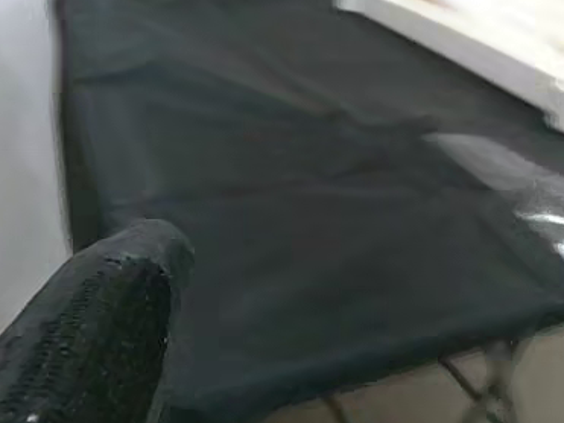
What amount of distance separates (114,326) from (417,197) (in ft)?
1.10

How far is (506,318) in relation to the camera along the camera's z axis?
0.31 m

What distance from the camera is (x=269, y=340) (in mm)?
288

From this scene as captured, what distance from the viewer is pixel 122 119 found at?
1.548 feet

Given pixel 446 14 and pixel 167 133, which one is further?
pixel 446 14

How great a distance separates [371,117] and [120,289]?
0.43 meters

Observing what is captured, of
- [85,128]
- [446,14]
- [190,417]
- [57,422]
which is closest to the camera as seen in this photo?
[57,422]

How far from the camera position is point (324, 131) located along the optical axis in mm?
469

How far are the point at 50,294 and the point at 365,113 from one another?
1.461 ft

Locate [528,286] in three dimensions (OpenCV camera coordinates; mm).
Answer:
(132, 41, 326)

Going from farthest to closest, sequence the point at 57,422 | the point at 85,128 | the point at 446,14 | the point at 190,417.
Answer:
the point at 446,14 → the point at 85,128 → the point at 190,417 → the point at 57,422

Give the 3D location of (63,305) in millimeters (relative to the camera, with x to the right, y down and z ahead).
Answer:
(-25, 11, 76)

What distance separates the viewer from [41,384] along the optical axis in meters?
0.07

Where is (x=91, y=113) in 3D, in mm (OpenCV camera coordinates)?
(-142, -74, 481)

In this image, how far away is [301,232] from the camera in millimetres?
356

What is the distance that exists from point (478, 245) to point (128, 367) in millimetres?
306

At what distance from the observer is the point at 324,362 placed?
0.28 m

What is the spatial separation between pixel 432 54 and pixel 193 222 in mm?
417

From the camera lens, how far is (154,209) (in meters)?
0.37

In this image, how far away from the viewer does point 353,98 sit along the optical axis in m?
0.54

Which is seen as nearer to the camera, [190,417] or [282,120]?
[190,417]

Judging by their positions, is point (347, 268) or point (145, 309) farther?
point (347, 268)

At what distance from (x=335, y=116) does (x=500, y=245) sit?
0.616 ft
